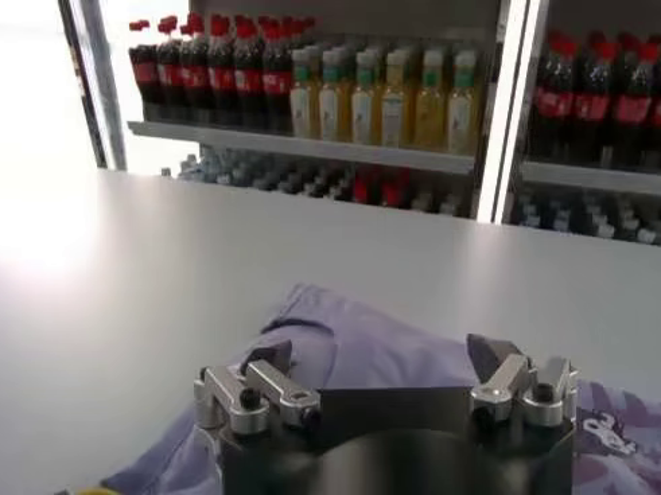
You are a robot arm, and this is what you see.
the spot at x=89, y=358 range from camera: 27.6 centimeters.
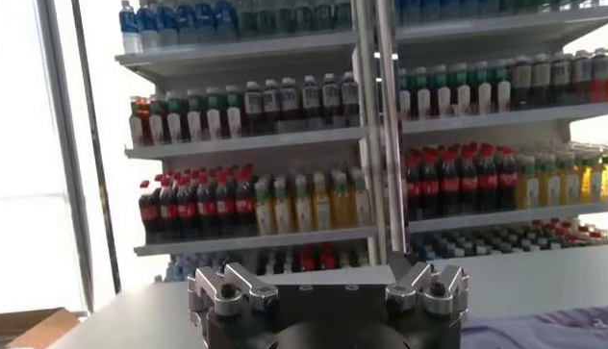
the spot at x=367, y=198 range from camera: 114.4 centimeters.
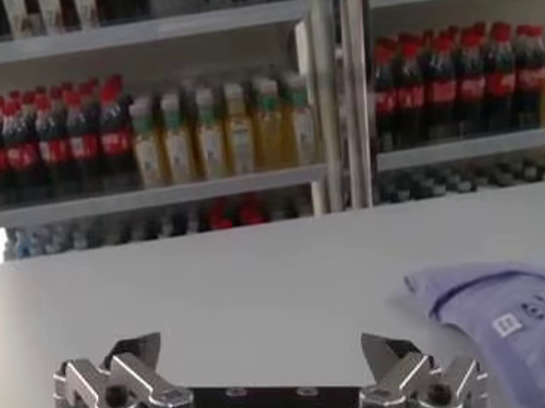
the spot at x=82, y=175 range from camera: 109.9 centimeters.
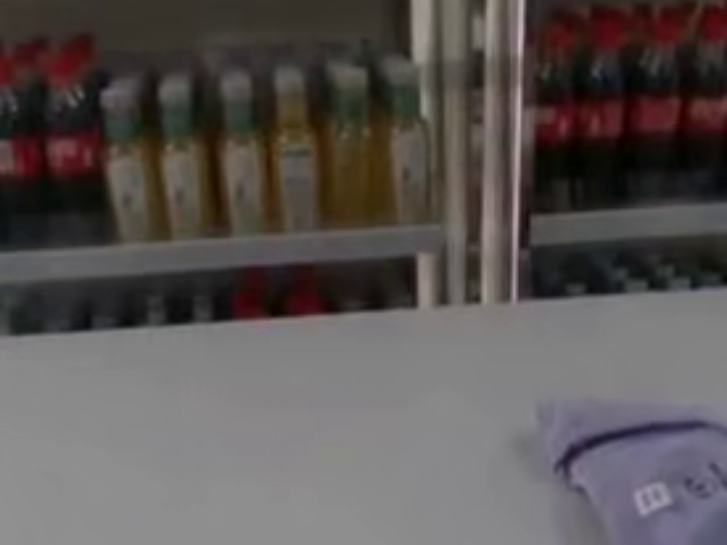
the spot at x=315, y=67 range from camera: 118.6 centimeters.
